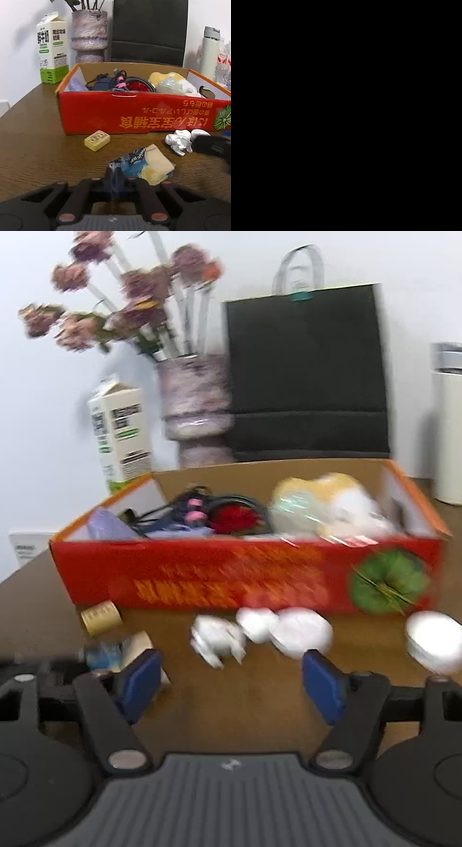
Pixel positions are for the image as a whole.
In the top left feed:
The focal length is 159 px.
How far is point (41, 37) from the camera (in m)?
0.38
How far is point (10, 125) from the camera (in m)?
0.26
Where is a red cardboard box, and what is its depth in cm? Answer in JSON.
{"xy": [147, 119], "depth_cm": 22.8}
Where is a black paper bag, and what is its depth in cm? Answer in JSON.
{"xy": [149, 28], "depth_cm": 42.7}
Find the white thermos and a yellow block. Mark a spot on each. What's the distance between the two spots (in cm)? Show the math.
White thermos: pixel (209, 52), depth ≈ 41.3 cm
Yellow block: pixel (97, 140), depth ≈ 21.4 cm
Offset across the image ≈ 44.5 cm
Depth offset = 41.3 - 21.4 = 19.9 cm
Straight-line distance = √(offset across the image² + depth offset²) = √(44.5² + 19.9²) = 48.7 cm
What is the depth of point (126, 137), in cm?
23.8
